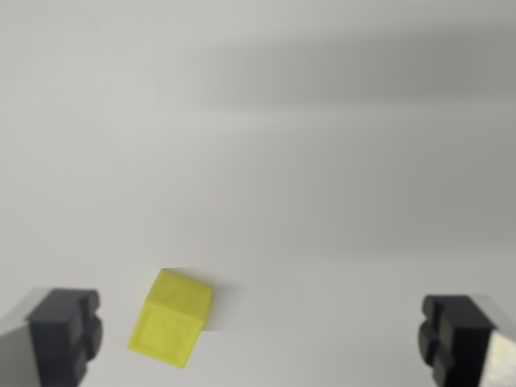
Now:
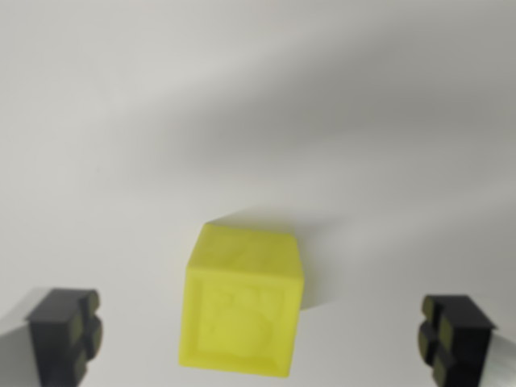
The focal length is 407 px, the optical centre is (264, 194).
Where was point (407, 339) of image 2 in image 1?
[261, 362]
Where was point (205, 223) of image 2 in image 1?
[162, 269]
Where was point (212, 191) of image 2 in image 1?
[171, 252]
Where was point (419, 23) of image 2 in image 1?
[305, 201]
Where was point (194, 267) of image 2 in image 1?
[149, 300]
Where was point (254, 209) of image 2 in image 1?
[192, 268]
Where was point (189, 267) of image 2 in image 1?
[146, 300]
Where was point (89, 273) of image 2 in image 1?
[83, 278]
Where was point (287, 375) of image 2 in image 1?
[182, 367]
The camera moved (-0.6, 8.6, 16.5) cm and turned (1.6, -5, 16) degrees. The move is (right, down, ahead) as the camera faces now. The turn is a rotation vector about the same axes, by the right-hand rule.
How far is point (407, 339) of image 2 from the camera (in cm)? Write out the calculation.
In image 1: (261, 362)
Lens distortion: small
With the camera's turn undone = (261, 362) rotated by (-1.6, 5, -16) degrees = (345, 366)
Disparity in x = 345 - 407 = -62 px
Pixels from centre = 345 - 264 = 81 px
Depth = (focal length * move right - pixels from centre * move ahead) / disparity = (407 * (-0.6) - 81 * 16.5) / (-62) = (-244.2 - 1336.5) / (-62) = -1580.7 / (-62) = 25.5 cm
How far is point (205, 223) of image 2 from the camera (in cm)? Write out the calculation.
In image 1: (162, 269)
Lens distortion: small
With the camera's turn undone = (162, 269) rotated by (-1.6, 5, -16) degrees = (224, 300)
Disparity in y = 300 - 223 = 77 px
Pixels from centre = 300 - 194 = 106 px
Depth = (focal length * move down - pixels from centre * move ahead) / disparity = (407 * 8.6 - 106 * 16.5) / 77 = (3500.2 - 1749) / 77 = 1751.2 / 77 = 22.7 cm
